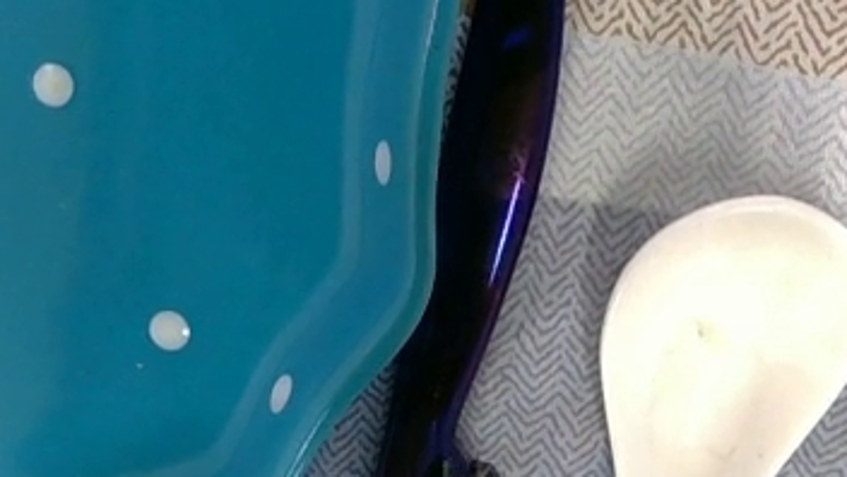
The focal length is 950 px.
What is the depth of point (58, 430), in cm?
16.3
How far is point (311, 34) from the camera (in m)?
0.144
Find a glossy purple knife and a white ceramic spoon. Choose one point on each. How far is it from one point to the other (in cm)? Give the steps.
Glossy purple knife: at (506, 85), depth ≈ 14.6 cm
White ceramic spoon: at (742, 309), depth ≈ 15.4 cm
Difference across the image ≈ 5.2 cm
Depth difference = 15.4 − 14.6 = 0.8 cm
Straight-line distance = √(difference across the image² + depth difference²) = √(5.2² + 0.8²) = 5.3 cm
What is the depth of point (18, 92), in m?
0.149
